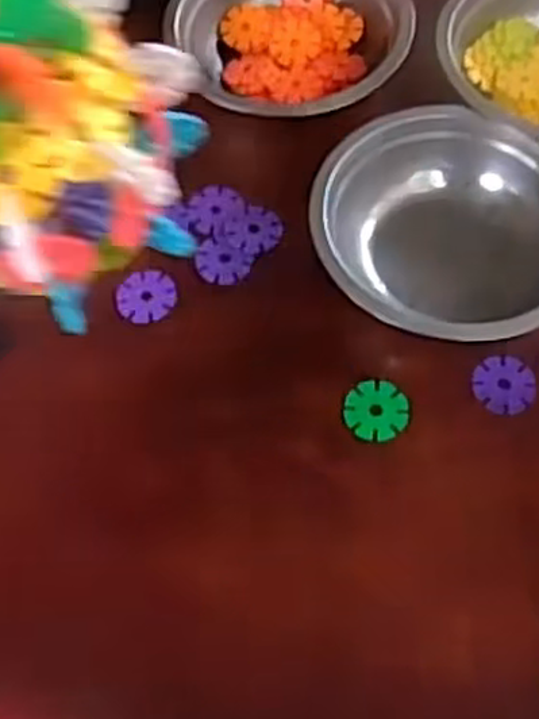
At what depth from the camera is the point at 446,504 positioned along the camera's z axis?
0.465 m

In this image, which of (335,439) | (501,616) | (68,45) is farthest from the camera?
(335,439)

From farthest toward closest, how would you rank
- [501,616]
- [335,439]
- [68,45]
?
[335,439]
[501,616]
[68,45]

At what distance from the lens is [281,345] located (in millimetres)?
513

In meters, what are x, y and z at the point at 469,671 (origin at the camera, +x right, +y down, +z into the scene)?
(0.086, 0.133, 0.433)

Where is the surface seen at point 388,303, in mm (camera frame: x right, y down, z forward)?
(60, -29, 489)

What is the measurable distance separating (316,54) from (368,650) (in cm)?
34.2

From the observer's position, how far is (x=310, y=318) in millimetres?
518

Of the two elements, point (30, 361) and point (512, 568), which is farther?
point (30, 361)

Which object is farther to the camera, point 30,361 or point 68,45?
point 30,361

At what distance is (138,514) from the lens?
0.477m

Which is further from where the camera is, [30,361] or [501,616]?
[30,361]

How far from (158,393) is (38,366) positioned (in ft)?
0.209

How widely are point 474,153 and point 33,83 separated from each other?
27.3 centimetres

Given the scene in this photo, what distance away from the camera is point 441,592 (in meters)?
0.446

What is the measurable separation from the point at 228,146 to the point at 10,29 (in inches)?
11.68

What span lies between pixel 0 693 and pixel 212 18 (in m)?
0.398

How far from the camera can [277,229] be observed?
53.8cm

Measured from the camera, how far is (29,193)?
0.975ft

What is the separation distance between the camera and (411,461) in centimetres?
47.7

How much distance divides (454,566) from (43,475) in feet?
0.656

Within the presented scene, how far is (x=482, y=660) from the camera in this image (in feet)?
1.421

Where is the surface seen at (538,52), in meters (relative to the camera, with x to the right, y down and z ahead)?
(0.162, -0.186, 0.570)
